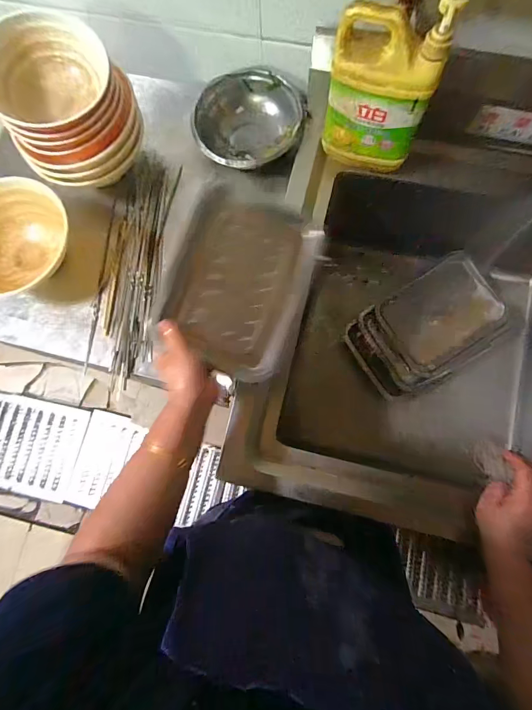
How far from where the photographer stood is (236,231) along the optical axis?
1.700 feet

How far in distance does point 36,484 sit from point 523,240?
191.0 centimetres

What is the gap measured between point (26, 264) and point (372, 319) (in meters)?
0.726

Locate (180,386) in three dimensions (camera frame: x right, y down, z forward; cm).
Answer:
(-11.2, 4.1, 47.0)

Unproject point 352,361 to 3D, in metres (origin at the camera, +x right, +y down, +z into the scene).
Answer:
(0.208, 0.015, 0.858)

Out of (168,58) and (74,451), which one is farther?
(74,451)

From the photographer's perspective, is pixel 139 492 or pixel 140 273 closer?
pixel 139 492

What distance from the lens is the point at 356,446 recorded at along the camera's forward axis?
0.856 m

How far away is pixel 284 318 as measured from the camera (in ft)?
1.741

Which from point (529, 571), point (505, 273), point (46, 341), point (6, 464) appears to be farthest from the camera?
point (6, 464)

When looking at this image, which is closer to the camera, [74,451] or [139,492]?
[139,492]

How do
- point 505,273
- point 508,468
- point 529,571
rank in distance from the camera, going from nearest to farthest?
point 529,571
point 508,468
point 505,273

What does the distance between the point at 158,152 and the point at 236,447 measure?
0.622 metres

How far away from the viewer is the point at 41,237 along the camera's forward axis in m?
0.691

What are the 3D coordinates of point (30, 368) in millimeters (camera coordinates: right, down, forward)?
(-1045, 62, 1584)

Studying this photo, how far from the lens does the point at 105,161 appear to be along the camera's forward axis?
65.4 centimetres

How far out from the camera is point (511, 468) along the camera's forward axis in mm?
521

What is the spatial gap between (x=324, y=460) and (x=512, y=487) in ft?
0.874

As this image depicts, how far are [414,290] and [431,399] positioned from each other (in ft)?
0.832

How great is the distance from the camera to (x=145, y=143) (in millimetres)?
746

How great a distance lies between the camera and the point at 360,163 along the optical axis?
652 millimetres

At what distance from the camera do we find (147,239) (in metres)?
0.688

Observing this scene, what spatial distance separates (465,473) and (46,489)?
160.7 centimetres
